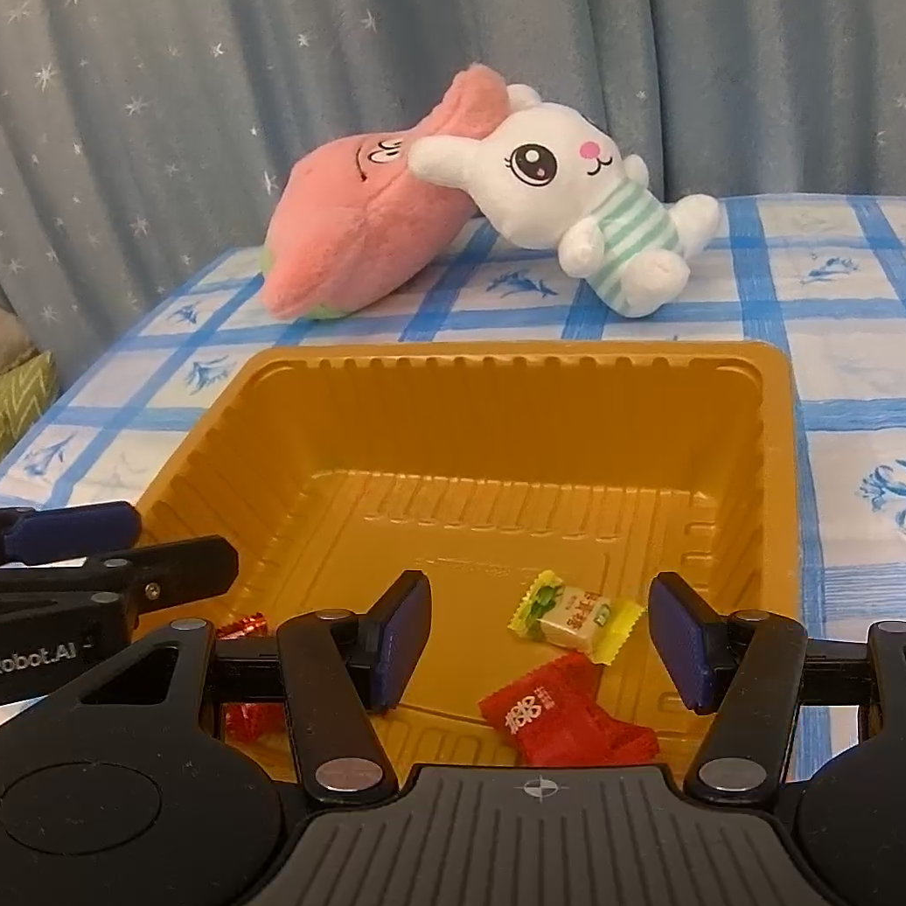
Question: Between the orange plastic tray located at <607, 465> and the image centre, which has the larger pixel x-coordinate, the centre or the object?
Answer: the object

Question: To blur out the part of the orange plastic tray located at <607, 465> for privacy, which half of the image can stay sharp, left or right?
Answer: left

